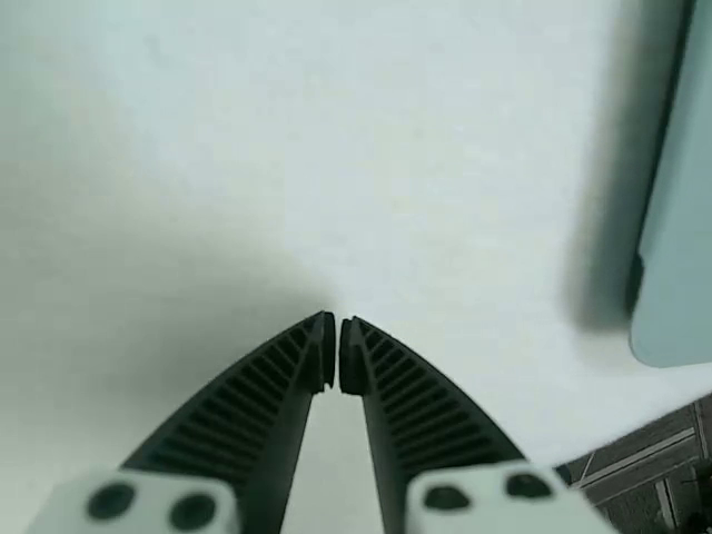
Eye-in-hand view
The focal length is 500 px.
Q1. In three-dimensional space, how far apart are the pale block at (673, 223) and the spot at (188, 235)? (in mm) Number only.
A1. 120

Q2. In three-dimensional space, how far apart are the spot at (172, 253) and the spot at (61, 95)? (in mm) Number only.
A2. 41

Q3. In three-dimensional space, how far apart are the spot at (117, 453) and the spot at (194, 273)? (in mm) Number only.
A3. 59

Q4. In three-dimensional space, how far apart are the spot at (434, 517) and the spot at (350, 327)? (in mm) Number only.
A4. 59

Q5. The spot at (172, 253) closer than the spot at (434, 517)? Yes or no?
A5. No

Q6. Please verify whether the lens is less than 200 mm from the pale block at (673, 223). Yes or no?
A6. Yes

